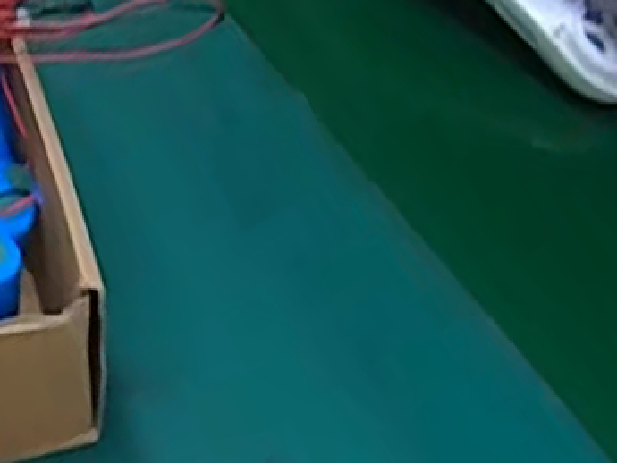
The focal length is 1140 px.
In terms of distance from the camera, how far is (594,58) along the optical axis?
499mm

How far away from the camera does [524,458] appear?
1.226ft

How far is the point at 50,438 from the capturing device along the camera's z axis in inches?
13.62

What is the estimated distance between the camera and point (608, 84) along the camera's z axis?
49.9cm

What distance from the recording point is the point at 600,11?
0.513 metres

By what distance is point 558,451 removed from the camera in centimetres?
37.2

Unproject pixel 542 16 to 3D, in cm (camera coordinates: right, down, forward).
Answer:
(10.2, -9.4, 50.8)

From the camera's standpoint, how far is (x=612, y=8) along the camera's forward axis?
52.3 cm

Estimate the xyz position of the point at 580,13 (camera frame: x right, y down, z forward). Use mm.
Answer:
(118, -95, 509)

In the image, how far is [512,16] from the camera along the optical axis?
51.6 centimetres

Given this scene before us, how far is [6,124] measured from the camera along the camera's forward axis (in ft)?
1.176
